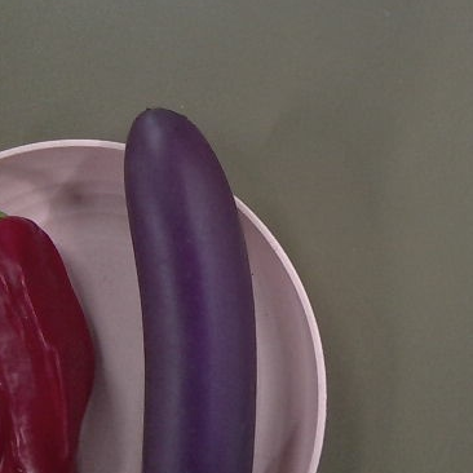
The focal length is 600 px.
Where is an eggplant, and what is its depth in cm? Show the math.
Location: (185, 228)
Endpoints: (141, 308), (252, 302)
Apparent span = √((252 − 141)² + (308 − 302)²) = 111 px
Real span ≈ 3.9 cm
Distance from the camera = focal length × real span ÷ apparent span = 600 × 3.9 ÷ 111 = 21.1 cm
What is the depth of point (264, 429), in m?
0.249
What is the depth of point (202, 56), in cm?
27.5
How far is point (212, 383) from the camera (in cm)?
20.2
